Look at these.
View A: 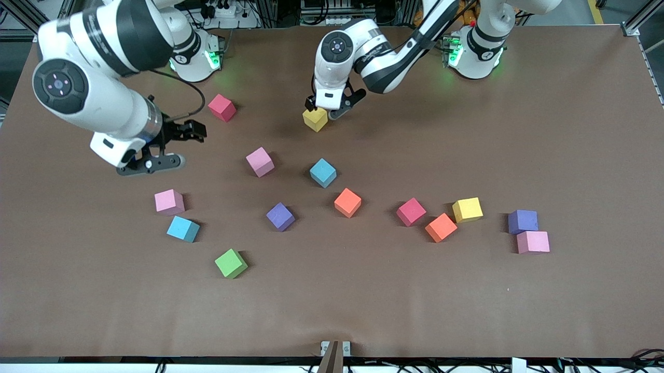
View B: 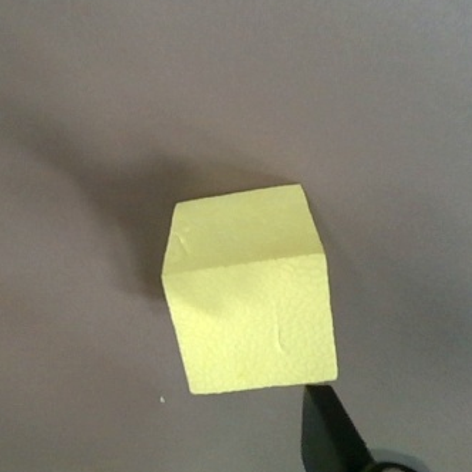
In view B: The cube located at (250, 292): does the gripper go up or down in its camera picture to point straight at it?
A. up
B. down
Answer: A
